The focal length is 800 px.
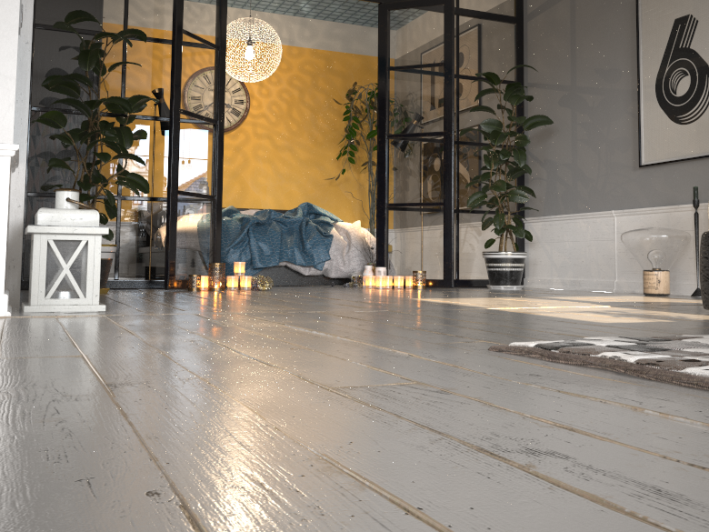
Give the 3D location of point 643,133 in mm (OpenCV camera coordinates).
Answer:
(2037, -933, 5541)

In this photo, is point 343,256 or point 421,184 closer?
point 421,184

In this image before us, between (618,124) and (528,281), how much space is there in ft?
5.41

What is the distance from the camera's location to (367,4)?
8.44m

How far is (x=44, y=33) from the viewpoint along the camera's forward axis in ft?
17.9

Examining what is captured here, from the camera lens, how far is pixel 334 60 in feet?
29.9

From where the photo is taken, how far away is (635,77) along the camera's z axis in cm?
563

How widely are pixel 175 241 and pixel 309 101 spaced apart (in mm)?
4020

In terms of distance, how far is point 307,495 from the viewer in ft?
2.28

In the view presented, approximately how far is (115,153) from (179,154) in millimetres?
540

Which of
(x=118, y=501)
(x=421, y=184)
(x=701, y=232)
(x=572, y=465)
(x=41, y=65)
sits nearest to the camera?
(x=118, y=501)

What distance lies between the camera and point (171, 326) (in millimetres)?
2421

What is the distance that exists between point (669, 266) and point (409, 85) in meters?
2.48

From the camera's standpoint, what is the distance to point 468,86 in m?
6.74

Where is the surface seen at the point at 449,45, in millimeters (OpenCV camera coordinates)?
(747, -1729, 6185)

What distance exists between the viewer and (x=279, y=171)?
888 cm

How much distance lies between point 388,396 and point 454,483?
0.48 meters

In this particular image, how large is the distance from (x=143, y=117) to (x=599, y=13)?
11.5ft

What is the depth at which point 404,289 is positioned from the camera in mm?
6088

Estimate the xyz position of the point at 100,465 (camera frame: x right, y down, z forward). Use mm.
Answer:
(-239, 186, 788)

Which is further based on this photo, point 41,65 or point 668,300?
point 41,65

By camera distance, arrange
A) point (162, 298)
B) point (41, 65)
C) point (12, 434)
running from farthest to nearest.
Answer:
point (41, 65)
point (162, 298)
point (12, 434)

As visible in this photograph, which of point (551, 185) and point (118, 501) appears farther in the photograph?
point (551, 185)
